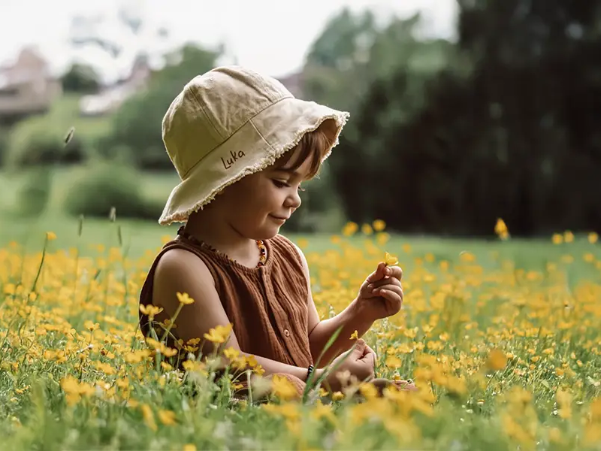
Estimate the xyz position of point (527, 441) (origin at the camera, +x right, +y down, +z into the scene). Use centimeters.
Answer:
(47, 44, 197)

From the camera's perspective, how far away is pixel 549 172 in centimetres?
1609

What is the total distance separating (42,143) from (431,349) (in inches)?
761

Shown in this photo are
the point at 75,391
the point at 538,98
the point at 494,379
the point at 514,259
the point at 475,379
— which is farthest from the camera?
the point at 538,98

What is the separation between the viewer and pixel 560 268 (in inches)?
300

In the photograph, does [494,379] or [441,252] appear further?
[441,252]

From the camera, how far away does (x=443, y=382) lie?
2.09 m

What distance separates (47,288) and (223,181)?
2.62 metres

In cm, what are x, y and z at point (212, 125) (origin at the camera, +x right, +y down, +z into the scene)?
(-26, -30, 280)

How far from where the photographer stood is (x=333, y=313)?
3.46 m

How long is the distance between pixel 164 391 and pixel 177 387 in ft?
0.18

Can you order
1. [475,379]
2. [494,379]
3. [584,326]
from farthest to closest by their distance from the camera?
1. [584,326]
2. [494,379]
3. [475,379]

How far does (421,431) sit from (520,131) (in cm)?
1473

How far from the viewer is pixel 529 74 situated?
643 inches

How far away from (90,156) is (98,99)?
15.7 metres

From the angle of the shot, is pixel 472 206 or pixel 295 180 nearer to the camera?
pixel 295 180

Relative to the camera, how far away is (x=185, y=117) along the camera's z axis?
9.25 ft

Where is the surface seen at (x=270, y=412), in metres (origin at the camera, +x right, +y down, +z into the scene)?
(-0.07, 0.44, 2.21)

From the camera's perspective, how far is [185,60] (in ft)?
74.0

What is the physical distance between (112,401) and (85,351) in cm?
68

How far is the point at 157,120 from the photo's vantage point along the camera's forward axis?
22.6 meters

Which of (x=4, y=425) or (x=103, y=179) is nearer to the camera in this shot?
(x=4, y=425)

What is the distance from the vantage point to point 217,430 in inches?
85.6
